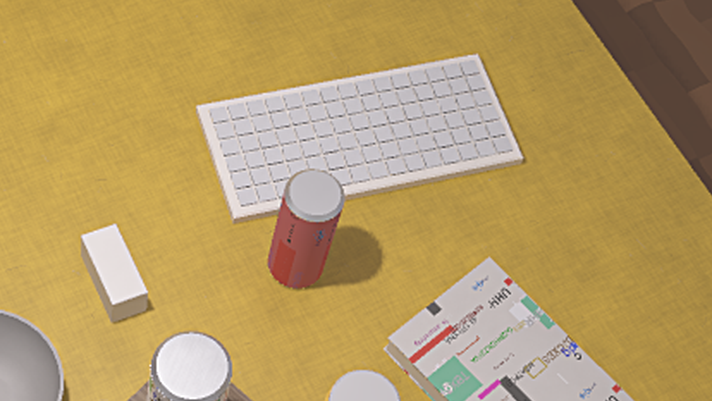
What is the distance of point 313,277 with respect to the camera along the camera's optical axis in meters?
1.386

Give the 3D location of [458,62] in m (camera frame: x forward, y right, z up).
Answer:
(1.546, 0.104, 0.141)

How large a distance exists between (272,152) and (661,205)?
395 millimetres

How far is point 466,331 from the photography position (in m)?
1.377

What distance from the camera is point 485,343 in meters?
1.374

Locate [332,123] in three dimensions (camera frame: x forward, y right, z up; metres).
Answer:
(1.479, -0.023, 0.076)

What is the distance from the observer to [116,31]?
151.2cm

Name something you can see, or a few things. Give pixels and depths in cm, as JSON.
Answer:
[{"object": "can", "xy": [305, 228], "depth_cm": 129.8}]

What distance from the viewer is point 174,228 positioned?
1410mm

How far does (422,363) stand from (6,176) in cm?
42.7

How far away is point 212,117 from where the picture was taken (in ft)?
4.785

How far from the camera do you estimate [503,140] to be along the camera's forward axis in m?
1.502

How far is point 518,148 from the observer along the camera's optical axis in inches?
59.20
